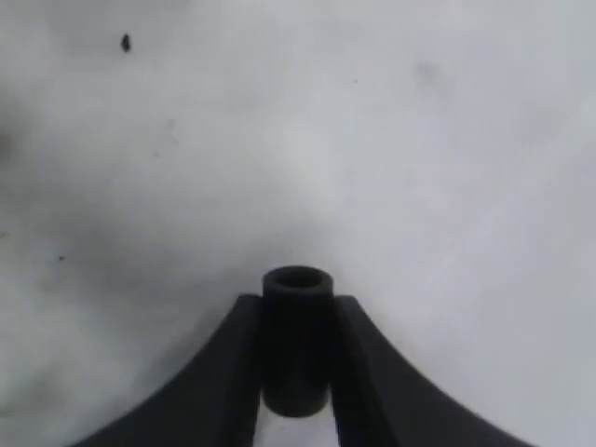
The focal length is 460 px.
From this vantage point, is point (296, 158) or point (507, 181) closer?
point (296, 158)

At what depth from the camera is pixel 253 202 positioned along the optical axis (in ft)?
0.452

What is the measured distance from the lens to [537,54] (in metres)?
0.187

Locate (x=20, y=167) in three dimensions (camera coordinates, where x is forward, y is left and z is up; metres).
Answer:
(0.109, 0.066, 0.009)

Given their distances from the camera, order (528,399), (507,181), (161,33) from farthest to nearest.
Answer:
(528,399) > (507,181) > (161,33)

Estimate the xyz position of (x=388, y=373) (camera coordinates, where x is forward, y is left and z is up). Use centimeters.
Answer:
(8.1, -1.6, -3.0)

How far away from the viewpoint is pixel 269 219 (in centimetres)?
14.1

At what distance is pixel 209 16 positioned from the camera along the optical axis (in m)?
0.125

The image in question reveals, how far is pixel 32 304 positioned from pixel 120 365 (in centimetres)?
2.8

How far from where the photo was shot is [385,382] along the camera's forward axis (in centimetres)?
7.8

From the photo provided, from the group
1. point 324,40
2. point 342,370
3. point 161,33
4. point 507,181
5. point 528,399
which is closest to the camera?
point 342,370

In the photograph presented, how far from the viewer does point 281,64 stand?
13.6cm

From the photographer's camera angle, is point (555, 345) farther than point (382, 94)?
Yes

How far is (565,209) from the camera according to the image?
207mm

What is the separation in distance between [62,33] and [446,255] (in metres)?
0.145

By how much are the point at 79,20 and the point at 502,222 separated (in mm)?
166

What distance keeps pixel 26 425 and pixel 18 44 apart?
0.094m

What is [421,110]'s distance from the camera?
0.534ft

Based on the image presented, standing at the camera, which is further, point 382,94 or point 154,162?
point 382,94

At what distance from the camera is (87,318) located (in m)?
0.120

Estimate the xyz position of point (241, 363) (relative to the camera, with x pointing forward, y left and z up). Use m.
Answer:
(0.084, 0.011, -0.029)

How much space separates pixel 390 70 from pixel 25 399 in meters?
0.143

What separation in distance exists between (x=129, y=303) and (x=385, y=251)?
0.086 meters
